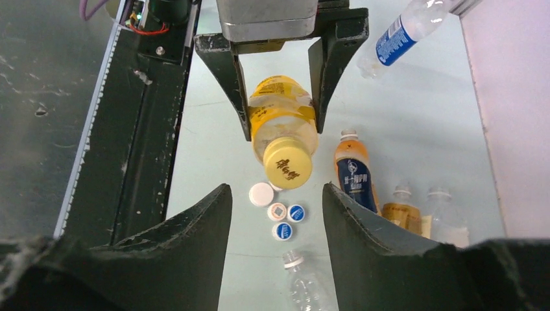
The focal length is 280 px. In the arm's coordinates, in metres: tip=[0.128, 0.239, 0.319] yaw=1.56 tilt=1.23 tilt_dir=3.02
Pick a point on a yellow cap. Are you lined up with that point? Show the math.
Yellow cap: pixel (287, 158)
Spot straight below the gripper: (216, 229)
Gap right in the picture ≈ 0.011 m
Gap up in the picture ≈ 0.022 m
Picture right, in the arm's axes = (cos(yaw), sin(yaw)) = (cos(1.56), sin(1.56)) = (0.011, 1.000)
Picture up, in the arm's axes = (-sin(yaw), cos(yaw)) = (-1.000, 0.011)
Move = gap right * picture right + gap up * picture up = 0.011 * (0.011, 1.000) + 0.022 * (-1.000, 0.011) = (-0.022, 0.011) m
New position = tip + move = (0.128, 0.239) + (-0.022, 0.011) = (0.106, 0.250) m
Length of the move = sqrt((-0.022)^2 + 0.011^2) = 0.025 m
Lined up (within 0.02 m)? 0.025 >= 0.02, so no
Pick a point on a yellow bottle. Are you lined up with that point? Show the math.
Yellow bottle: pixel (283, 129)
Spot straight below the gripper: (216, 229)
Gap right in the picture ≈ 0.015 m
Gap up in the picture ≈ 0.050 m
Picture right, in the arm's axes = (cos(yaw), sin(yaw)) = (cos(1.56), sin(1.56)) = (0.011, 1.000)
Picture up, in the arm's axes = (-sin(yaw), cos(yaw)) = (-1.000, 0.011)
Move = gap right * picture right + gap up * picture up = 0.015 * (0.011, 1.000) + 0.050 * (-1.000, 0.011) = (-0.050, 0.016) m
New position = tip + move = (0.128, 0.239) + (-0.050, 0.016) = (0.078, 0.255) m
Length of the move = sqrt((-0.050)^2 + 0.016^2) = 0.052 m
Lined up (within 0.02 m)? 0.052 >= 0.02, so no
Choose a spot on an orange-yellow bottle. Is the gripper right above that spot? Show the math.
Orange-yellow bottle: pixel (352, 168)
Spot straight below the gripper: (216, 229)
Gap right in the picture ≈ 0.214 m
Gap up in the picture ≈ 0.100 m
Picture right, in the arm's axes = (cos(yaw), sin(yaw)) = (cos(1.56), sin(1.56)) = (0.011, 1.000)
Picture up, in the arm's axes = (-sin(yaw), cos(yaw)) = (-1.000, 0.011)
Move = gap right * picture right + gap up * picture up = 0.214 * (0.011, 1.000) + 0.100 * (-1.000, 0.011) = (-0.098, 0.215) m
New position = tip + move = (0.128, 0.239) + (-0.098, 0.215) = (0.030, 0.454) m
Length of the move = sqrt((-0.098)^2 + 0.215^2) = 0.236 m
Lined up (within 0.02 m)? 0.236 >= 0.02, so no
